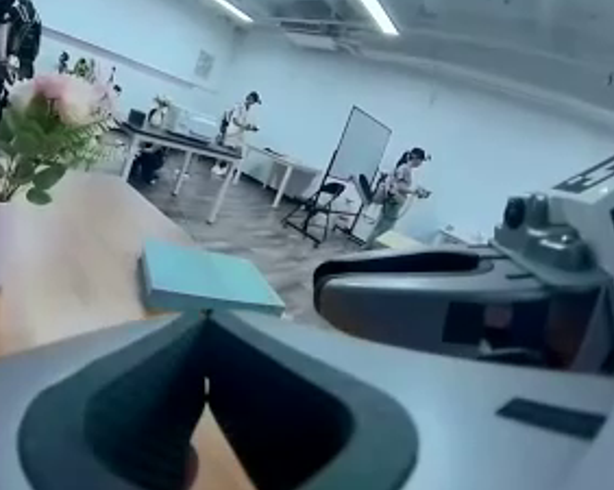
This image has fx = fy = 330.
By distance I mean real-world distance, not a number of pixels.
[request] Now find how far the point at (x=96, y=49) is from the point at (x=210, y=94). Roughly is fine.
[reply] approx. 2.1m
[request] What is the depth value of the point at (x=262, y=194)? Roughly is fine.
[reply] approx. 5.2m
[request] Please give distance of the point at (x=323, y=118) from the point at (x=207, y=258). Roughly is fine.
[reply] approx. 4.9m
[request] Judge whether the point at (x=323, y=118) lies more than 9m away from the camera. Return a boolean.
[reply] false
